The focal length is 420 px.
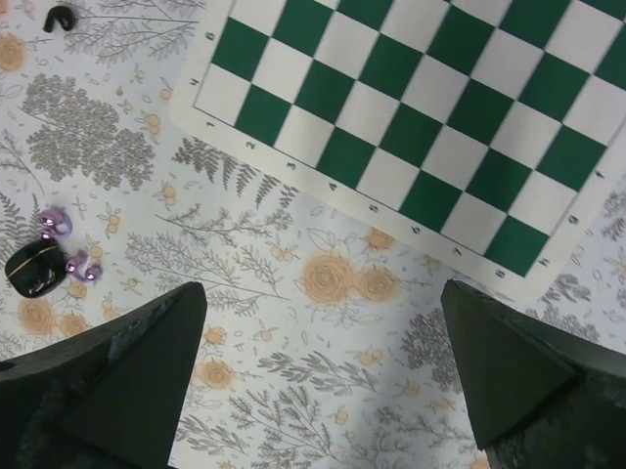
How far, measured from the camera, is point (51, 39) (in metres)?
0.36

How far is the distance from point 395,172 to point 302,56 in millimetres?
114

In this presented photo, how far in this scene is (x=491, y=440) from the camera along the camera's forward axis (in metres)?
0.11

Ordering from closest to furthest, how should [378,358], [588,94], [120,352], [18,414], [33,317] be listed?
1. [18,414]
2. [120,352]
3. [588,94]
4. [378,358]
5. [33,317]

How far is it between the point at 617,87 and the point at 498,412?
29.2 centimetres

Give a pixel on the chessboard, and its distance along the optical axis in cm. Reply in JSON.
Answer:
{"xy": [435, 118], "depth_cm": 31.5}

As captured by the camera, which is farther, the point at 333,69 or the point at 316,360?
the point at 316,360

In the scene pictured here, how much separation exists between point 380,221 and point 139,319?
252mm

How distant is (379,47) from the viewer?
12.32 inches

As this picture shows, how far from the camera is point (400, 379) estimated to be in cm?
35.9

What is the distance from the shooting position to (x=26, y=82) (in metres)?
0.37

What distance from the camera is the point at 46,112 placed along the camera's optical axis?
0.37 m

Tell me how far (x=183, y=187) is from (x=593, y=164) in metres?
0.32

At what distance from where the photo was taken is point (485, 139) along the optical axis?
31.1 cm

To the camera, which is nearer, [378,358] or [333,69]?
[333,69]

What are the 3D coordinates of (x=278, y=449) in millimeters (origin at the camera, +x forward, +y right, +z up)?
(394, -33, -202)

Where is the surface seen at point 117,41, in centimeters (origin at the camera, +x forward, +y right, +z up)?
(34.9, -15.9, 15.8)

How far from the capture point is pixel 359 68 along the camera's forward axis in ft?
1.04
